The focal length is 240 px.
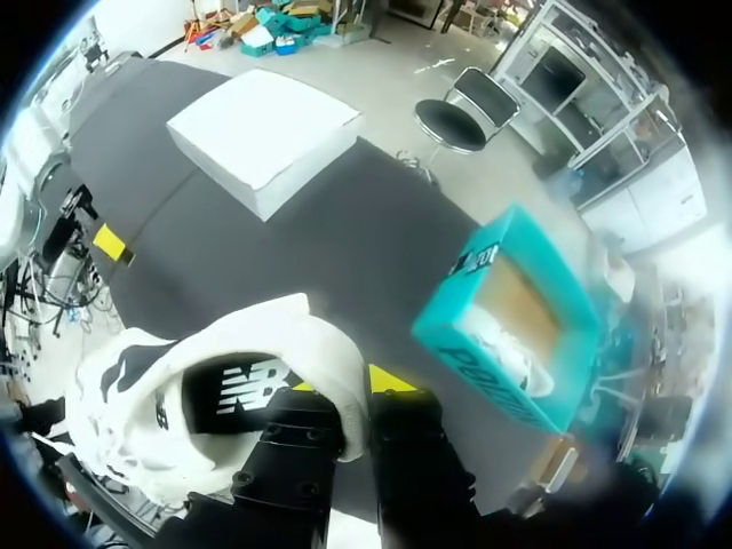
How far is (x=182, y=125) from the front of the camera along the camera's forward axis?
0.35 m

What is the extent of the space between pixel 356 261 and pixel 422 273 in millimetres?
133

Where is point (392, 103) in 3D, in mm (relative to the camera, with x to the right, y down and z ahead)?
(291, -1473, 1652)

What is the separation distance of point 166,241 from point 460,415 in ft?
2.36

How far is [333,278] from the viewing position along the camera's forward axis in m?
0.43

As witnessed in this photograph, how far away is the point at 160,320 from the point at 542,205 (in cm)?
259.5

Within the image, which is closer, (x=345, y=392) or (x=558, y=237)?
(x=345, y=392)

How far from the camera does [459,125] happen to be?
911 millimetres

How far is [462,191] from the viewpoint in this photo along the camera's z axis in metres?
1.51

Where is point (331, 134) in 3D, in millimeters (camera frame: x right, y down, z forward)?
(-52, -272, 402)

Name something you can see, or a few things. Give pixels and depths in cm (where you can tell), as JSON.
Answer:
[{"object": "shoebox", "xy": [515, 310], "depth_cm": 47.7}, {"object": "shoe", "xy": [196, 400]}]

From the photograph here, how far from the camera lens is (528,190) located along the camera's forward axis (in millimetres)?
1688

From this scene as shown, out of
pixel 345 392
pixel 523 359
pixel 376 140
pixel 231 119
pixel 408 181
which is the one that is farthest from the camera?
pixel 376 140

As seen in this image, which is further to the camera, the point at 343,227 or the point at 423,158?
the point at 423,158

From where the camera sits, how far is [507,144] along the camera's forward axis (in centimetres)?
179.2

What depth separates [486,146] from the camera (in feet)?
5.58

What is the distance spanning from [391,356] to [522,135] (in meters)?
2.70

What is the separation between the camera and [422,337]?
0.41m
